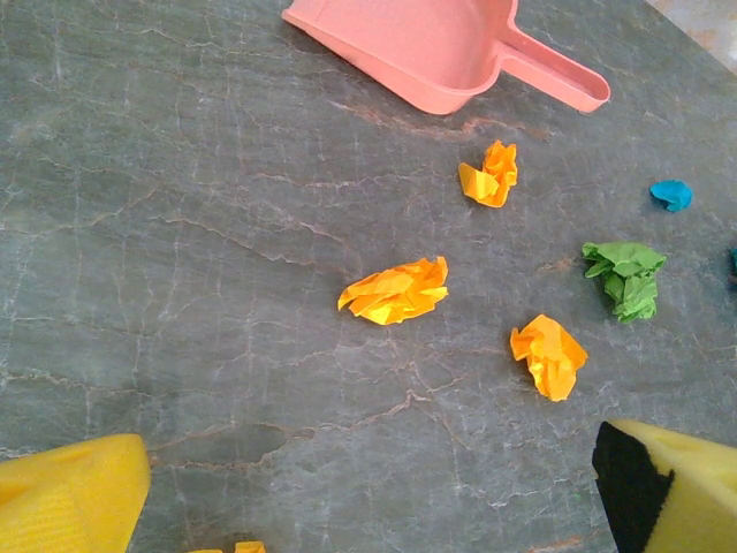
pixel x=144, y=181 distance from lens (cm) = 20
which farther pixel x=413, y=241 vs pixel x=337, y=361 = pixel x=413, y=241
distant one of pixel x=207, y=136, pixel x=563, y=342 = pixel x=563, y=342
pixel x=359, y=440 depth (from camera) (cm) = 22
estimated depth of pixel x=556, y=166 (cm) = 33
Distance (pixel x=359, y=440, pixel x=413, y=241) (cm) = 11
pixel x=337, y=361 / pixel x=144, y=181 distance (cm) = 12
